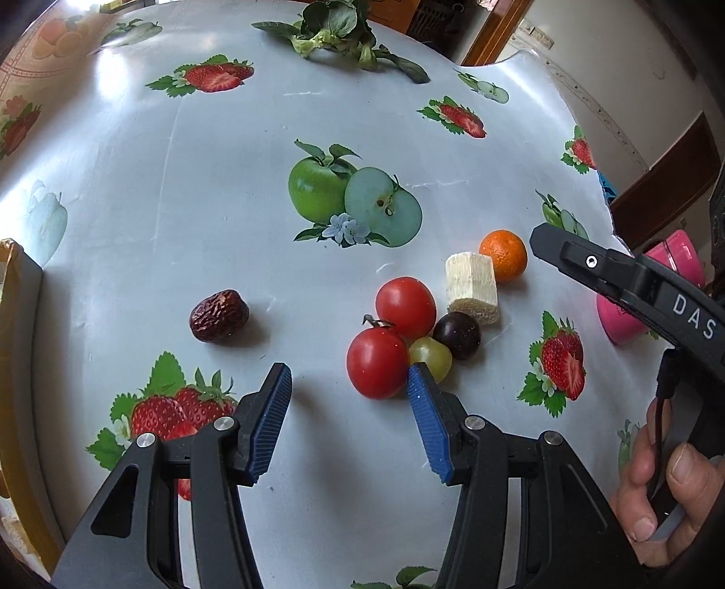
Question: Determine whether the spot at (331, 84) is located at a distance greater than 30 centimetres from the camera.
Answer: No

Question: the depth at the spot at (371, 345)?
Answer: About 12.0 centimetres

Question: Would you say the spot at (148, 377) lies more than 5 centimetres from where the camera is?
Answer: Yes

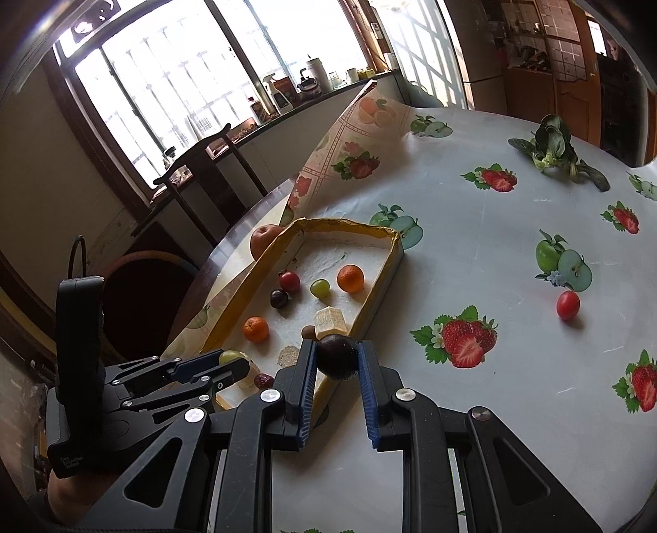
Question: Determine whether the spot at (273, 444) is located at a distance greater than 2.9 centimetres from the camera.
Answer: Yes

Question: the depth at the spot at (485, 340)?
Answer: About 22.8 centimetres

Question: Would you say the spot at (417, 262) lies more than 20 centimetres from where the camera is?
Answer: Yes

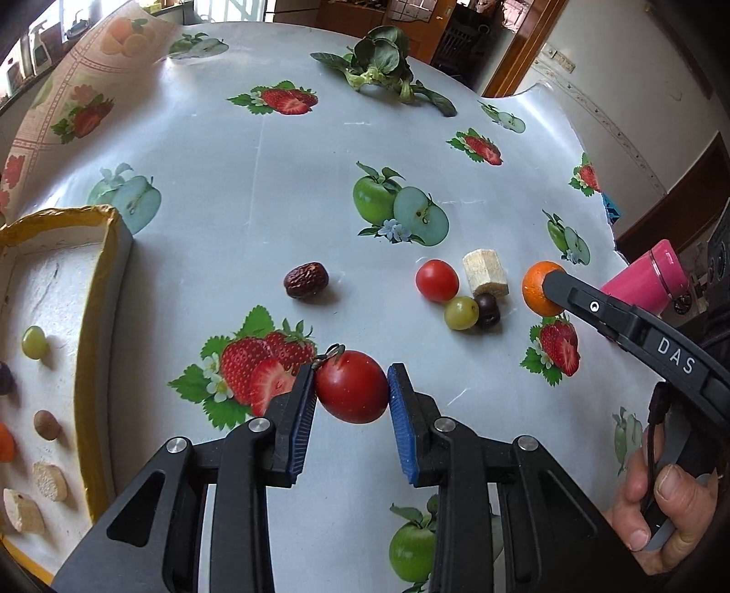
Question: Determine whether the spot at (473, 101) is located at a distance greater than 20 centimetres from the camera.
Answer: Yes

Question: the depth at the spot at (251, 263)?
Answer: About 18.7 centimetres

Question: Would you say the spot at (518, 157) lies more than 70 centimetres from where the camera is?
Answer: No

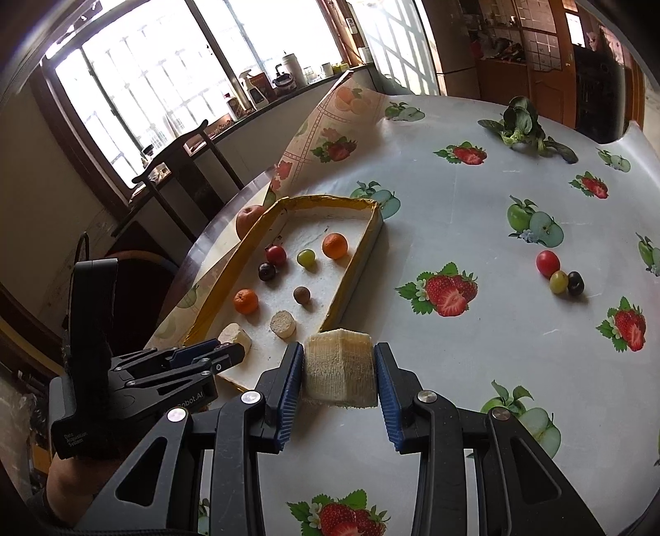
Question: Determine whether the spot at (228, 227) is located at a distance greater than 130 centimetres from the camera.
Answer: No

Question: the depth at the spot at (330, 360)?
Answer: About 10.6 centimetres

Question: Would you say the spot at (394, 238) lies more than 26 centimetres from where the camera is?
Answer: Yes

